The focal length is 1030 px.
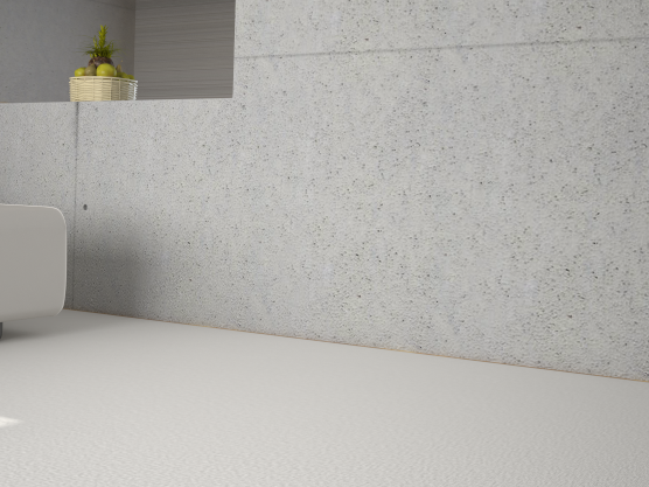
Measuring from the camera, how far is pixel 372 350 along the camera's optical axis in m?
4.06

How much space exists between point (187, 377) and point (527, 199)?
1.39 meters

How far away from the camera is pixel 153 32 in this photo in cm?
1006

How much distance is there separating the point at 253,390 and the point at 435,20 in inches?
64.6

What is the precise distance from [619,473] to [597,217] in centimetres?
142

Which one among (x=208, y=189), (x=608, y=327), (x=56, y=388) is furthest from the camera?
(x=208, y=189)

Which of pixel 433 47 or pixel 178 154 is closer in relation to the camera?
pixel 433 47

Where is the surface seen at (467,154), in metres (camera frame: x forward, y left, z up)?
(3.91, -0.54, 0.34)

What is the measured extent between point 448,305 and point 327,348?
0.51 metres

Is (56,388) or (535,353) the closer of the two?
(56,388)

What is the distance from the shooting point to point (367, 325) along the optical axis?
13.7ft

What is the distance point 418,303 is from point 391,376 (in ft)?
1.89

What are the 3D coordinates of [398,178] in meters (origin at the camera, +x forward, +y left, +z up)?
(4.08, -0.29, 0.26)

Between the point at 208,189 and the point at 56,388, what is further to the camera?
the point at 208,189

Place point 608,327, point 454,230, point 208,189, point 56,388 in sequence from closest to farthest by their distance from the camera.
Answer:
point 56,388
point 608,327
point 454,230
point 208,189

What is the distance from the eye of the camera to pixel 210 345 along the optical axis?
13.4 feet

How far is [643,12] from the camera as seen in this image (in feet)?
11.6

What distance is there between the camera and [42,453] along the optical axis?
2.44 m

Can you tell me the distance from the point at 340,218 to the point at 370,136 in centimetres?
36

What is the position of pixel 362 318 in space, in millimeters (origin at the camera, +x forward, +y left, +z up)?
(4185, -153, -300)

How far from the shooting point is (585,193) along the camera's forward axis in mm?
3681

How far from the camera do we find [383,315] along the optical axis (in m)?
4.14

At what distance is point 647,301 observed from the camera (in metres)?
3.58
